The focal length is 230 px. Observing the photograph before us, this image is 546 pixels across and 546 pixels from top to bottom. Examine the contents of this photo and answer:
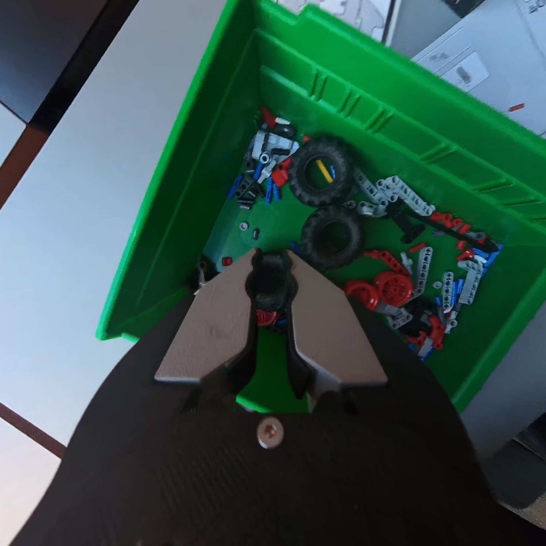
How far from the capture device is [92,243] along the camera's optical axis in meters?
0.23

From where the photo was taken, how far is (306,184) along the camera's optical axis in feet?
0.65

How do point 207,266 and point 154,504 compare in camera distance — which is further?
point 207,266

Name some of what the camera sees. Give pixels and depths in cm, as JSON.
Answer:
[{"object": "small black tyre", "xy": [270, 280], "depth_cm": 18.3}, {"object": "green bin", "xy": [189, 165], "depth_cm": 14.1}]

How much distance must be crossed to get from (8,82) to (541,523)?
148.1 centimetres

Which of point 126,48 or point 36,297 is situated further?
point 36,297

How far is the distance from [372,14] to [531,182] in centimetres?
19.0

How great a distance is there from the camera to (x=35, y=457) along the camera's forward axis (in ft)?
0.89

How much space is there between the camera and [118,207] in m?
0.23

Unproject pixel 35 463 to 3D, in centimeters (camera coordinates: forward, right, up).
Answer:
(27.2, -28.1, -22.6)

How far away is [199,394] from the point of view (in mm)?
62

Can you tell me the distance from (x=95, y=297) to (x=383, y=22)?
37.4 cm

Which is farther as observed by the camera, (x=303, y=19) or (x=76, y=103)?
(x=76, y=103)

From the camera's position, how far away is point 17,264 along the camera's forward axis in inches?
9.22

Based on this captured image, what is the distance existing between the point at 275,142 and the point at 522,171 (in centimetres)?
17.3

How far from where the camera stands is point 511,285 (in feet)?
0.66

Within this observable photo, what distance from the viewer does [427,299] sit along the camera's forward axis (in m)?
0.23

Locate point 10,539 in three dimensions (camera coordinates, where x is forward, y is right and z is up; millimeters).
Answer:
(291, -333, -338)
